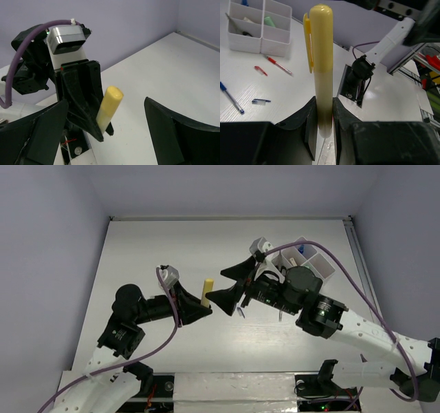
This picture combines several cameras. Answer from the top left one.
(1) Estimate the highlighter at pixel (x=110, y=106)'s real width, not how big it looks in the image.
Solution: About 0.022 m
(2) Let me know the depth of the highlighter at pixel (x=110, y=106).
Solution: About 0.177 m
